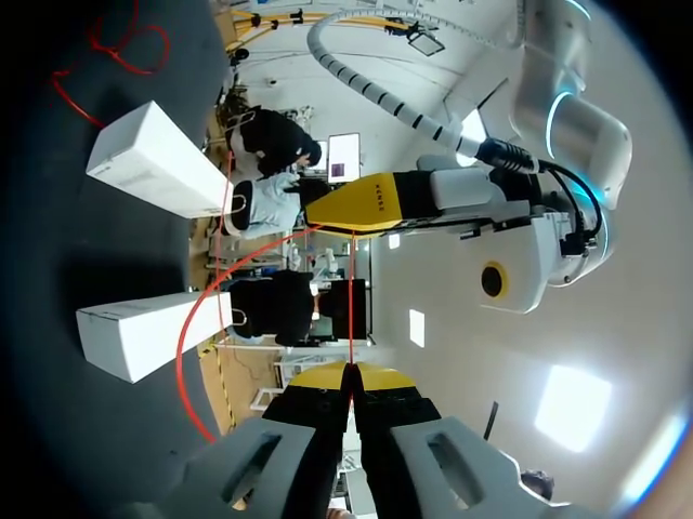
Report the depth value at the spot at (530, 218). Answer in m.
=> That's 0.11 m.
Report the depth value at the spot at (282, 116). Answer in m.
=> That's 1.43 m.
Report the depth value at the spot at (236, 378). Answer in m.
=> That's 2.13 m.
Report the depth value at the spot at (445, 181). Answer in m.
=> That's 0.10 m.
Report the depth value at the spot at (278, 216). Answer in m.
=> That's 1.28 m.
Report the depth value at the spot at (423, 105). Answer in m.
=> That's 2.54 m.
